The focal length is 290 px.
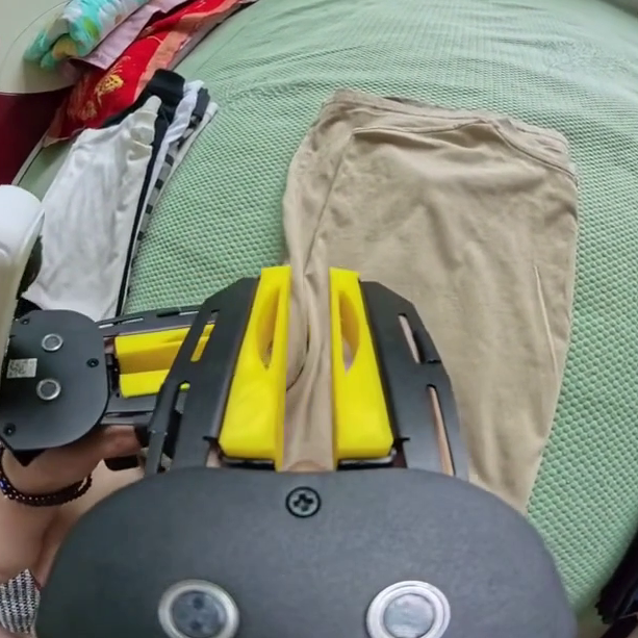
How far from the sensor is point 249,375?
0.077m

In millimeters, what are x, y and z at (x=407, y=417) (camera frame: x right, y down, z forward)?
(22, 25, 68)

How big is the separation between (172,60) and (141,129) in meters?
0.433

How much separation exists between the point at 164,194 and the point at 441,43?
46.1 centimetres

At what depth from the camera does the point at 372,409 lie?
0.071 m

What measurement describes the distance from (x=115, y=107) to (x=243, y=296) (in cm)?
66.7

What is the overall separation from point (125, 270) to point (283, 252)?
187 mm

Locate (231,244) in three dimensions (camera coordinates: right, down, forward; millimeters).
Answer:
(-88, -74, 277)

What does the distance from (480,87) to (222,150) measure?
1.095 feet

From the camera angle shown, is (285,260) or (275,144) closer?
(285,260)

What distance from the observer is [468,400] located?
0.645ft

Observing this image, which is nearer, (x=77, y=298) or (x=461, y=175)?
(x=461, y=175)

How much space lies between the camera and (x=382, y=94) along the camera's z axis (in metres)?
0.281

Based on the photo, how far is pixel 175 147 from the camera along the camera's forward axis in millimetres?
304

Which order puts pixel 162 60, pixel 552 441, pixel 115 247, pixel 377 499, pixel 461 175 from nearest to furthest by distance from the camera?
1. pixel 377 499
2. pixel 552 441
3. pixel 461 175
4. pixel 115 247
5. pixel 162 60

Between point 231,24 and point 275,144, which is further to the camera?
point 231,24

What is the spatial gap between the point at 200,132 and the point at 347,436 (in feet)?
1.409

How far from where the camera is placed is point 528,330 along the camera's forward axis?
192 millimetres

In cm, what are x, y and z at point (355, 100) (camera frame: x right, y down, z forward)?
(4.4, -24.8, 27.2)

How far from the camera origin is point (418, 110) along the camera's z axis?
25.6cm

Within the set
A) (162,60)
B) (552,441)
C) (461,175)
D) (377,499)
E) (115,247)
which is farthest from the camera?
(162,60)

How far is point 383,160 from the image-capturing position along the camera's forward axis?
25.4cm

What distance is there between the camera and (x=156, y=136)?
267mm
